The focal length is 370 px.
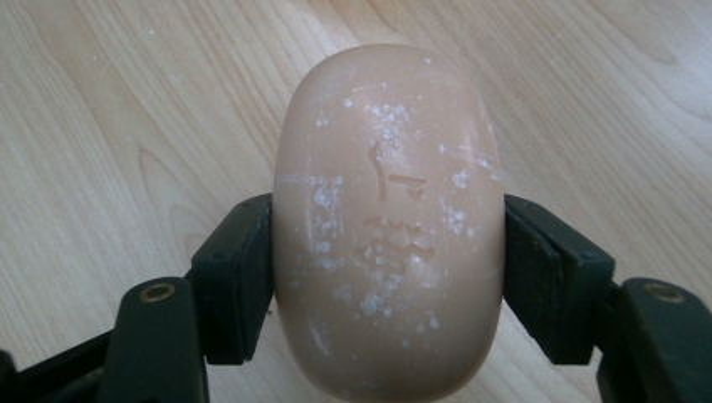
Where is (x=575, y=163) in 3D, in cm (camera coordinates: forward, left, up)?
(15.9, -9.6, 1.6)

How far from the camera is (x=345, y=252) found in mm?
77

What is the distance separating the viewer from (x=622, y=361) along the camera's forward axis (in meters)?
0.06

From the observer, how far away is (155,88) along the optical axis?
0.17 m

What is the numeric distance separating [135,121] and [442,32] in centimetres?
14.8

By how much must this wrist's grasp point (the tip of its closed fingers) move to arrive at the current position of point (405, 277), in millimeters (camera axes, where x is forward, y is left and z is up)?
(-38, -1, -9)

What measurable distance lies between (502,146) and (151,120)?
160 mm

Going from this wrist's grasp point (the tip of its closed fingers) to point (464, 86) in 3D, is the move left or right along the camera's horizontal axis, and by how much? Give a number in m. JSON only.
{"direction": "right", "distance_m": 0.017}

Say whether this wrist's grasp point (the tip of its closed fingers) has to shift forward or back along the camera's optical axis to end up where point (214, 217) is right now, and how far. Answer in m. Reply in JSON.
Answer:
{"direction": "forward", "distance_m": 0.048}

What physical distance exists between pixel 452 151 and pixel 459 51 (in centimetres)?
11.0

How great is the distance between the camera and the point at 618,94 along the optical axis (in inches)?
6.43

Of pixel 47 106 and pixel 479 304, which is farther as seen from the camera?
pixel 47 106

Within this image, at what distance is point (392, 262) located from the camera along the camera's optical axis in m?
0.07

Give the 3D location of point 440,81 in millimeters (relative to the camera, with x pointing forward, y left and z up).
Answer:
(84, -20, 28)

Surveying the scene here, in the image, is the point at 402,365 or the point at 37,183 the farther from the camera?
the point at 37,183

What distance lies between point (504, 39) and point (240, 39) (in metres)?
0.12

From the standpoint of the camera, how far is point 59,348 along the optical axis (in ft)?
0.51

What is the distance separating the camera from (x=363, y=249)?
76 millimetres

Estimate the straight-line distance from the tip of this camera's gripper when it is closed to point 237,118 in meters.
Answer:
0.09

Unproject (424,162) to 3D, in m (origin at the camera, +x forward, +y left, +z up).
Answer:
(0.078, -0.015, 0.008)

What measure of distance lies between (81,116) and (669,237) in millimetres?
267

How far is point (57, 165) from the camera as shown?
166 millimetres

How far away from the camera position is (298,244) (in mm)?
80

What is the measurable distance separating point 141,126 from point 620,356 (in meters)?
0.19

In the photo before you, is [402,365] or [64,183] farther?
[64,183]
